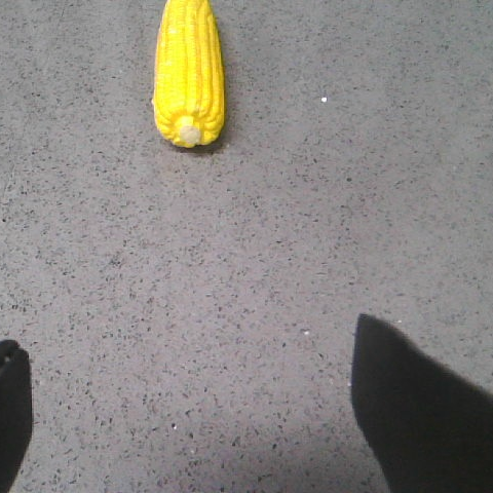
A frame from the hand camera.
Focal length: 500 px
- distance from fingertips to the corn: 0.26 m
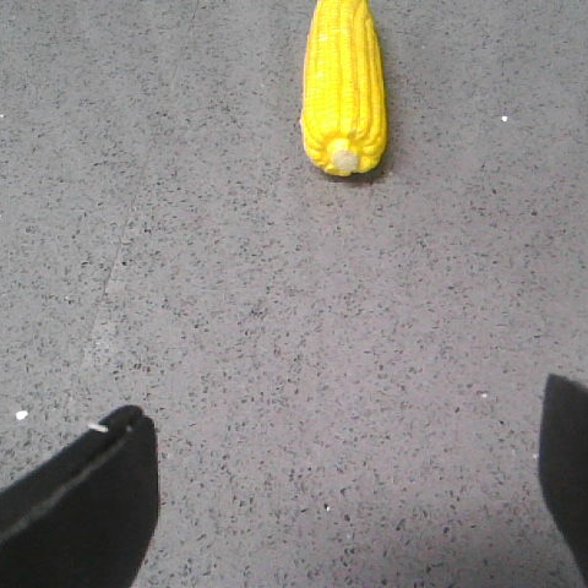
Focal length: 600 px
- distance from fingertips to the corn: 0.25 m
